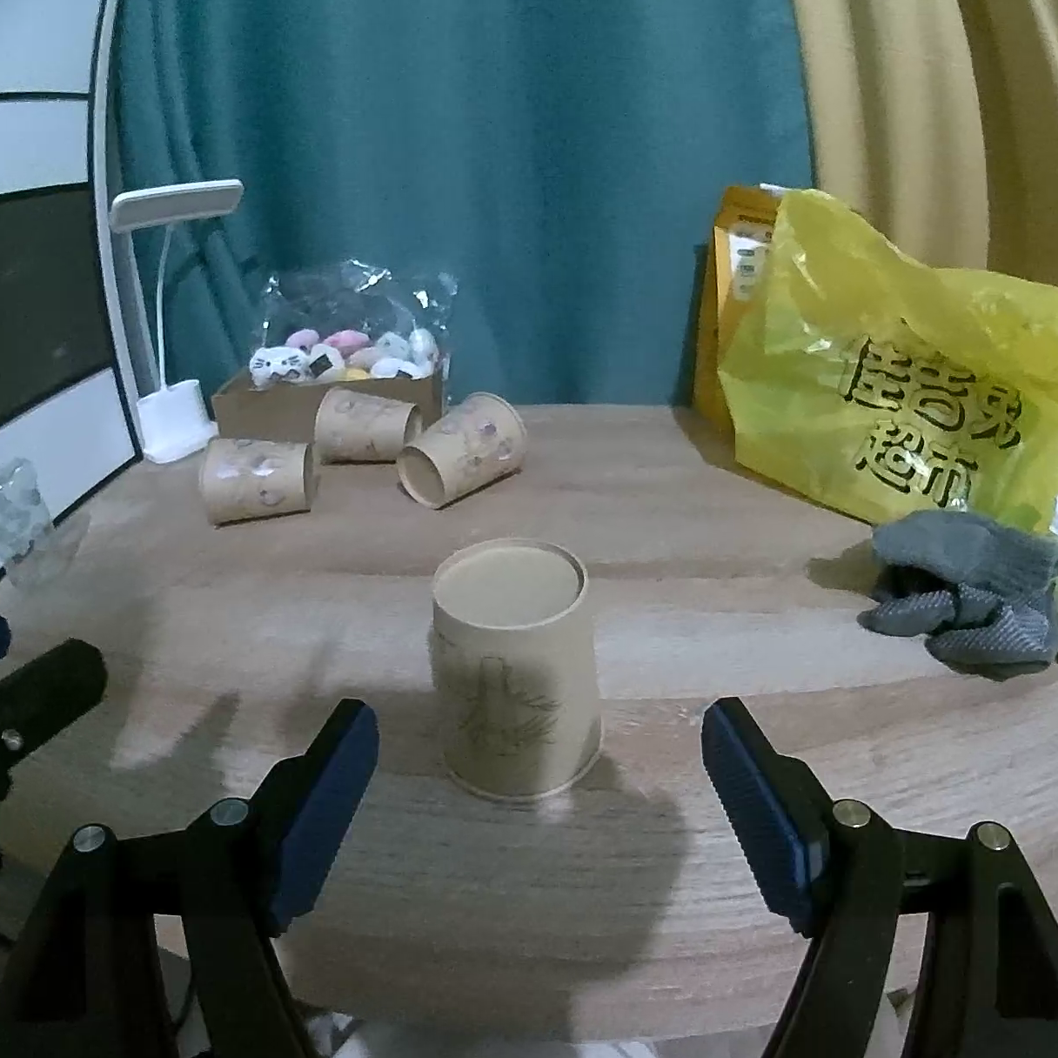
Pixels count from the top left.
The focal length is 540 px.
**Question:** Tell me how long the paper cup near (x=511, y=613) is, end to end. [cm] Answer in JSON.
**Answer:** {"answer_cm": 10.2}

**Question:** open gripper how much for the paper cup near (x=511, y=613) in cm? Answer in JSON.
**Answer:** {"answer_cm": 5.7}

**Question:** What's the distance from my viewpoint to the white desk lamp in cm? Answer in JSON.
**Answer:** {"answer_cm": 53.2}

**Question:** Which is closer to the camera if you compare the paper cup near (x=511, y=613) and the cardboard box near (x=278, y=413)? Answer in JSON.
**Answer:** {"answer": "paper cup"}

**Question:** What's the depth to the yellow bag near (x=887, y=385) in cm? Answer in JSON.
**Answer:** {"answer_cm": 34.0}

